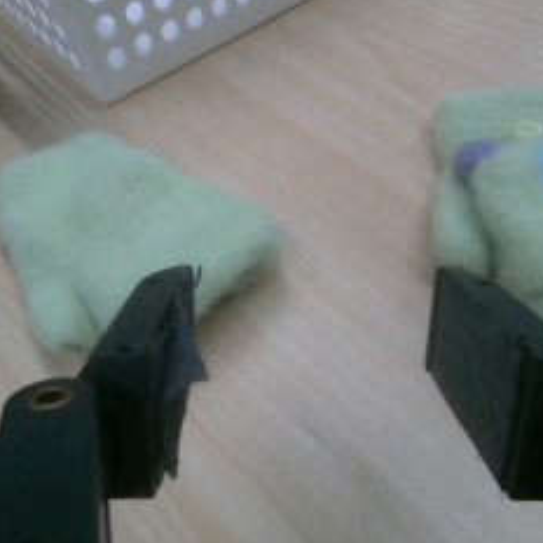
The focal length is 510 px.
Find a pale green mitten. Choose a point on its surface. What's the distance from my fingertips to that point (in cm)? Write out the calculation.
Where the fingertips would meet: at (305, 308), depth ≈ 11.2 cm
Pale green mitten: at (104, 216), depth ≈ 18.3 cm
Ahead = object depth - fingertip depth = 18.3 - 11.2 = 7.1 cm
Right of the fingertips ≈ -6.7 cm
Down from the fingertips ≈ -2.8 cm
Straight-line distance = √(ahead² + right² + down²) = √(7.1² + (-6.7)² + (-2.8)²) = 10.2 cm
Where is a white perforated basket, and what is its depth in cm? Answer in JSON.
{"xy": [120, 33], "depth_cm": 22.4}
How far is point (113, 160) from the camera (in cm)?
19.8
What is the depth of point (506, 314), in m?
0.079
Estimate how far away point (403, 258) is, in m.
0.183
